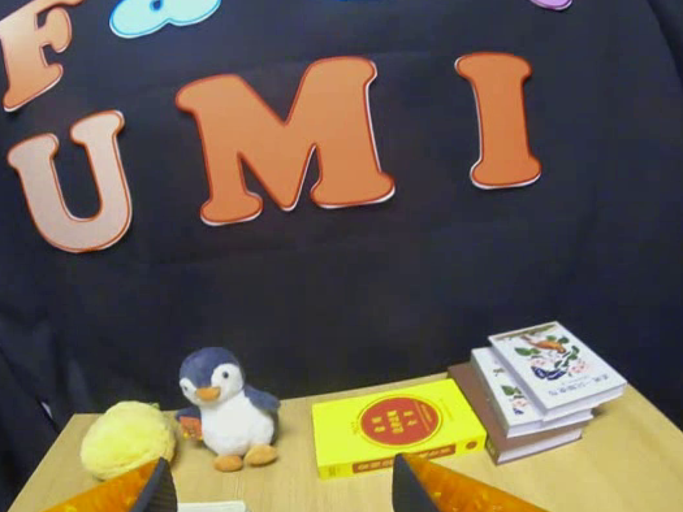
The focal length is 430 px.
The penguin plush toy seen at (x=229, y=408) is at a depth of 61.4 centimeters.
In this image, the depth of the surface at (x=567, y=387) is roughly 59.1 centimeters.
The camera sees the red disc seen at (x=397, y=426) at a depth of 64.5 centimeters.
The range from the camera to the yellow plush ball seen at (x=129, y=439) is 55.2 centimeters.
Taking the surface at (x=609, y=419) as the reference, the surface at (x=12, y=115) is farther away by 11.7 centimeters.
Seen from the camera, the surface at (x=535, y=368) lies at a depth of 66.7 centimeters.
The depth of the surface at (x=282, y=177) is 78.8 centimeters.
